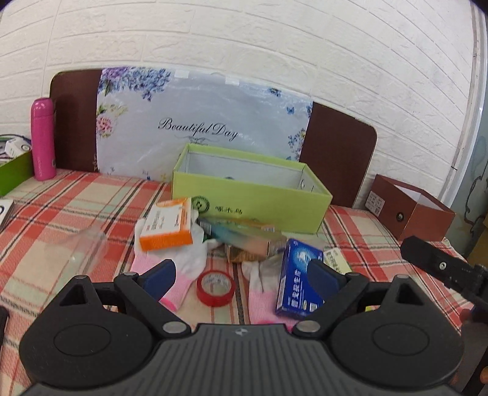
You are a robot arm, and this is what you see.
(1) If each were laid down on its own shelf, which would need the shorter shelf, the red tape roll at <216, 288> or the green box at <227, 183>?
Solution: The red tape roll
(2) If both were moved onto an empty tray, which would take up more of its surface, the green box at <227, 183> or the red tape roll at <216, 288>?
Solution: The green box
